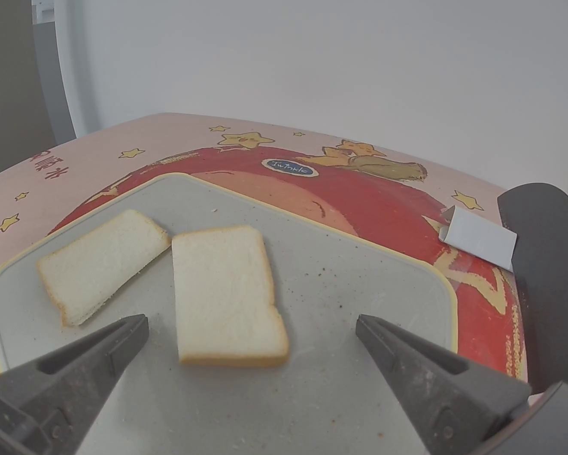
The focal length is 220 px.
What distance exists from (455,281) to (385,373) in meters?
0.088

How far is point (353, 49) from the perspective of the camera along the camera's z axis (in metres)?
0.279

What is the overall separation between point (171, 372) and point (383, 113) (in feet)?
1.305

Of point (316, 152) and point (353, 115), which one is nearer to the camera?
point (316, 152)

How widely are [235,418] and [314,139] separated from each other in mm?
354

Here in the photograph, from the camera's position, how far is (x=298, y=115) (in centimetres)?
37.9

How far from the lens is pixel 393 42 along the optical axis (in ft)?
0.822

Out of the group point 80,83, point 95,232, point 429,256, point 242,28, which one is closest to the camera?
point 95,232

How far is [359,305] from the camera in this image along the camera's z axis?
0.111m

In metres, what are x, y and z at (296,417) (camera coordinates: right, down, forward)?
(0.006, 0.070, 0.069)

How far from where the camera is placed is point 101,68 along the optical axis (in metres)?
0.524

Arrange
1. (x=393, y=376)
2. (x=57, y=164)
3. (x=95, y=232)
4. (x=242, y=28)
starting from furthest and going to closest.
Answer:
(x=242, y=28) > (x=57, y=164) > (x=95, y=232) > (x=393, y=376)

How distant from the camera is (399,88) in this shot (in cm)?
28.6

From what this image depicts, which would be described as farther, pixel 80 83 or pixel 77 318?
pixel 80 83

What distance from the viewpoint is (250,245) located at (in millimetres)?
128

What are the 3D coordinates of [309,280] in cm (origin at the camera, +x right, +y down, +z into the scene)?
(1.4, 2.9, 12.2)

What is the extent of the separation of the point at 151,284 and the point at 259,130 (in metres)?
0.332

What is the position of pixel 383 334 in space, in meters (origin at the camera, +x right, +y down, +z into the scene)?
(0.041, 0.043, 0.084)

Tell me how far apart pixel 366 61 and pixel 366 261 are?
32.0cm

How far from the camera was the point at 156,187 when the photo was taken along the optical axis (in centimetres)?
18.6

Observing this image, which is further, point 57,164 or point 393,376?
point 57,164

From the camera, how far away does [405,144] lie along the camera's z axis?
1.073ft

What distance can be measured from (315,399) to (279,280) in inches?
2.41
